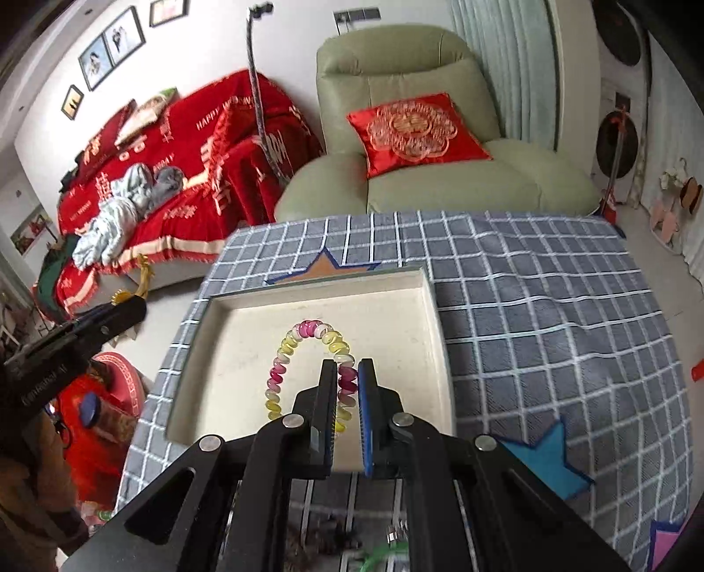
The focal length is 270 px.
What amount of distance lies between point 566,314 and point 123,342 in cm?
192.5

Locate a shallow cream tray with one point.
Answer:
(436,335)

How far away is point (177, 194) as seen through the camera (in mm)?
1156

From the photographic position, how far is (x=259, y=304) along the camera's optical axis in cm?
35.6

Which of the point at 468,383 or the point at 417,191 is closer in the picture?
the point at 468,383

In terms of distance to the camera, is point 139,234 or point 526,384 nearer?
point 526,384

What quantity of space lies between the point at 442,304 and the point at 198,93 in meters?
1.663

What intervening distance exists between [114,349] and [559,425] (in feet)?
6.440

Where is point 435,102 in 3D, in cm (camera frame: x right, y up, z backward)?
(34.0, 73.9, -76.8)

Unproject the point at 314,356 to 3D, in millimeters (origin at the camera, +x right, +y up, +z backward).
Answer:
(-32, -61, -289)

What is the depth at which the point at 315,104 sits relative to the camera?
124.2cm

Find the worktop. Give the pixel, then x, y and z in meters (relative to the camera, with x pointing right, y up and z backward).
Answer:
[550, 308], at (0.243, -0.009, -0.253)

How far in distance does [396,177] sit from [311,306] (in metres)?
0.567

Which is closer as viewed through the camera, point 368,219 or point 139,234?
point 368,219

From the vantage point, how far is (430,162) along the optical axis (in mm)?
717

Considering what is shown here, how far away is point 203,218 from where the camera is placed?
35.90 inches

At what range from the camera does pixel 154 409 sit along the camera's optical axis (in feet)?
0.929

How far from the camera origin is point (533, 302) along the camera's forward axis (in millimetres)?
266

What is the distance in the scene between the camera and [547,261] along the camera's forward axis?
0.981ft
